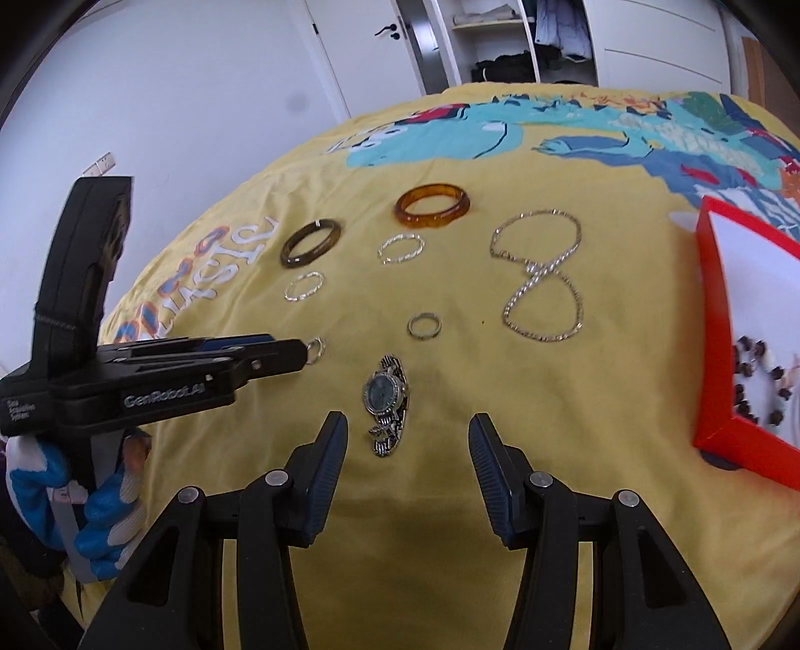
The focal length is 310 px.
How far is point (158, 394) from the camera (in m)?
0.085
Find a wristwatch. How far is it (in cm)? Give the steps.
Location: (387, 389)
Endpoints: (365, 406), (407, 406)
Size in pixels = 407 - 365 = 42 px
True size ≈ 2.4 cm
Depth = focal length × true size / size in pixels = 310 × 2.4 / 42 = 17.7 cm
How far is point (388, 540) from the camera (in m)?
0.118
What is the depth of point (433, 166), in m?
0.349
